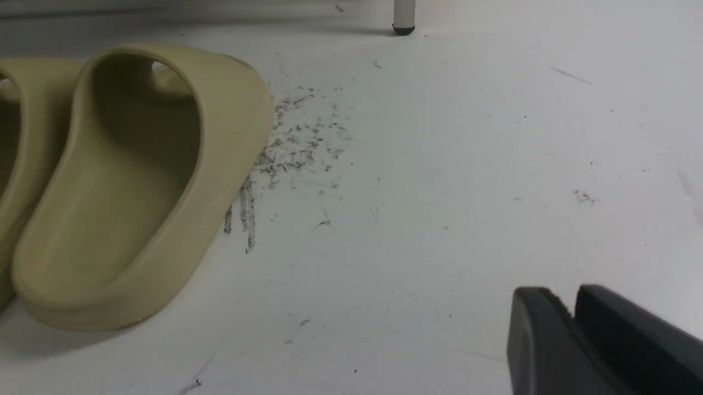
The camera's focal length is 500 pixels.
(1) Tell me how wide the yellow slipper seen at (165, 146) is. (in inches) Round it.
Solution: 4
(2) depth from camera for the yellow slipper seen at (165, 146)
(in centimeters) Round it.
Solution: 35
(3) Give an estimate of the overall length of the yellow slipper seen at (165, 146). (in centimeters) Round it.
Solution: 18
